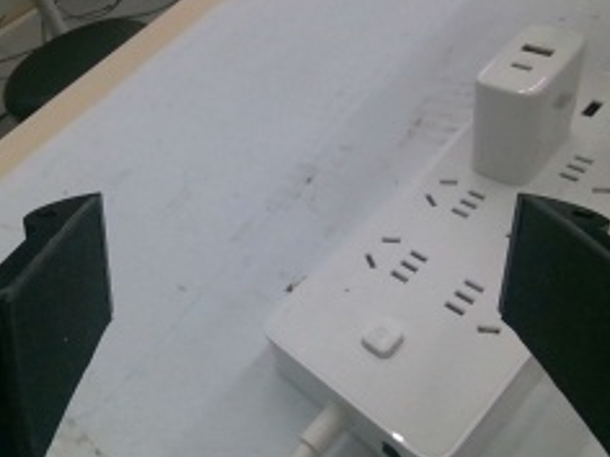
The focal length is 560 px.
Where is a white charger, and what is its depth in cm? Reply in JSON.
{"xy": [528, 83], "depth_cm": 21.3}
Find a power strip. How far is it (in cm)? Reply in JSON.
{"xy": [394, 344], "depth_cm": 20.3}
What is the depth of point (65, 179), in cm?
37.6
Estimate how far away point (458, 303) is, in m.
0.210
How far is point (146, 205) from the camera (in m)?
0.338
